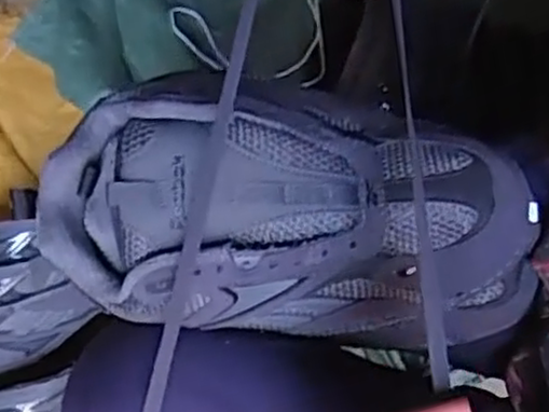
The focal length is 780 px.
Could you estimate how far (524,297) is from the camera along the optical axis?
0.399 metres

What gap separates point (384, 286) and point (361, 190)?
5.0cm

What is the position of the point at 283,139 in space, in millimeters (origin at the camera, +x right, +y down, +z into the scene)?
(4, -32, 373)

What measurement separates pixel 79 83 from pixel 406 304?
2.320 ft

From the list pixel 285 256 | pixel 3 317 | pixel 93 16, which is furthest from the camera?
pixel 93 16

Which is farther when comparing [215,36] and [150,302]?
[215,36]

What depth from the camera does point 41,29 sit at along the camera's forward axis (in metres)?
1.047

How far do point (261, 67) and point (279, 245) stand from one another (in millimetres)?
722

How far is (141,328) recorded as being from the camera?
0.400m

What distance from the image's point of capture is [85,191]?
397 mm

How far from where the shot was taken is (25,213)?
15.30 inches

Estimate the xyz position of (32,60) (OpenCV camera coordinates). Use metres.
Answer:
(-0.313, -0.188, 1.027)

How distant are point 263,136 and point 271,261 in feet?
0.194

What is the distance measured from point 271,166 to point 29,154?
704mm

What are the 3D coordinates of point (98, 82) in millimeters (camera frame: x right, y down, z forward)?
(-220, -155, 992)

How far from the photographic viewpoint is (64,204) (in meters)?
0.395

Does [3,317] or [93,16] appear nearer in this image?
[3,317]

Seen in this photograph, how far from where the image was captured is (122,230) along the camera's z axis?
362 millimetres

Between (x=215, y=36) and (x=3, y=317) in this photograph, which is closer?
(x=3, y=317)

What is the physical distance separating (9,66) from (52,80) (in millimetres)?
61

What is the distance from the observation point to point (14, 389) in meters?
0.730

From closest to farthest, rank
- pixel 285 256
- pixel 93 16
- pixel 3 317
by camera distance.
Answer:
1. pixel 285 256
2. pixel 3 317
3. pixel 93 16

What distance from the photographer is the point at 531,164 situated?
435 mm
